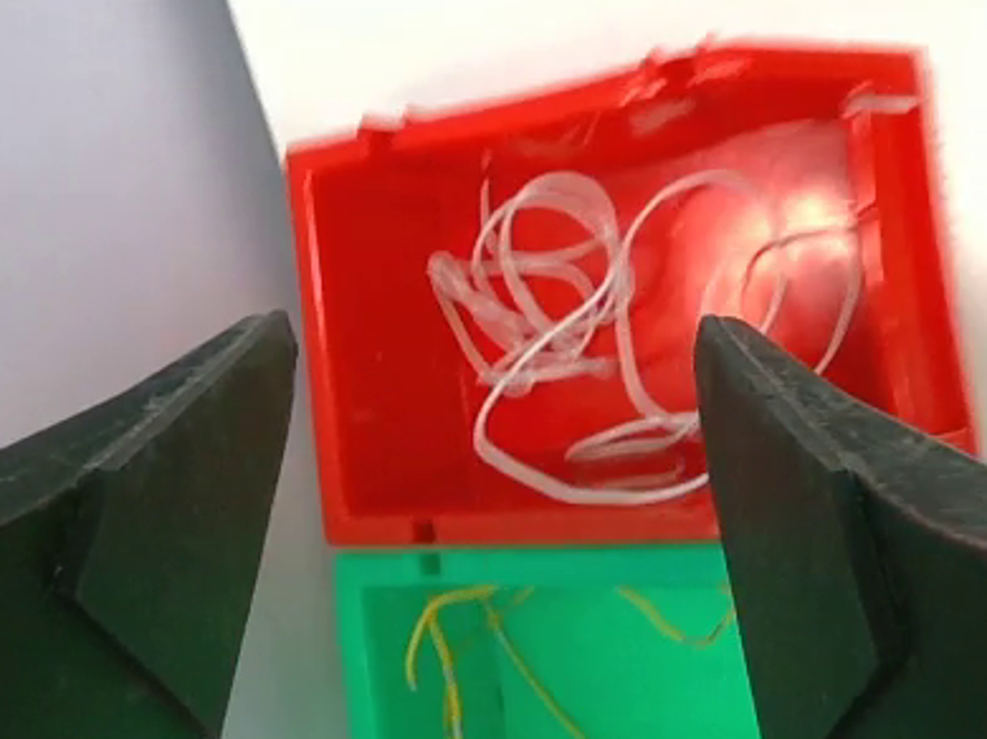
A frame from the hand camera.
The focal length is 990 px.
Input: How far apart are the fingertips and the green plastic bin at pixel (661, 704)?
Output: The gap is 22.7 cm.
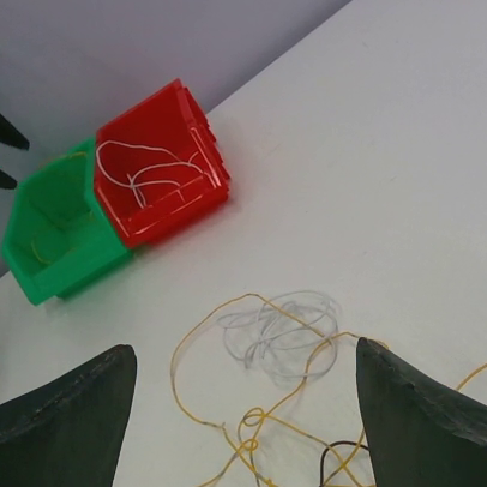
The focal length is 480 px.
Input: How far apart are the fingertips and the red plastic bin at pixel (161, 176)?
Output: The gap is 44.2 cm.
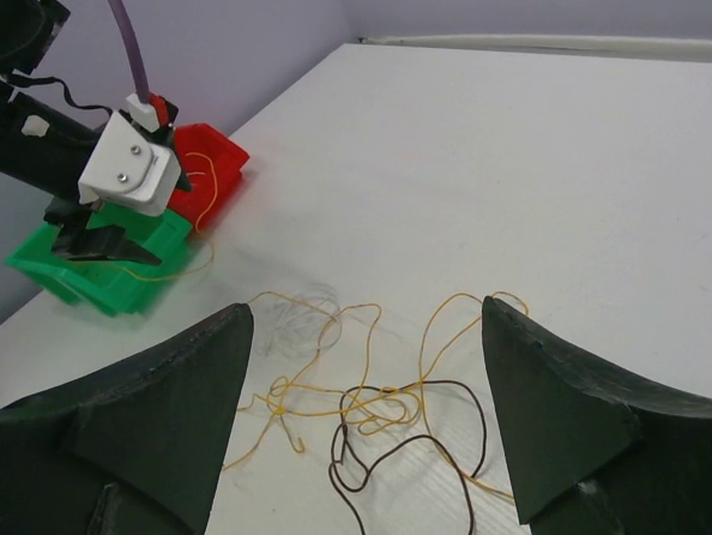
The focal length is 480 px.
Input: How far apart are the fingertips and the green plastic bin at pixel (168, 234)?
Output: The gap is 43.5 cm.
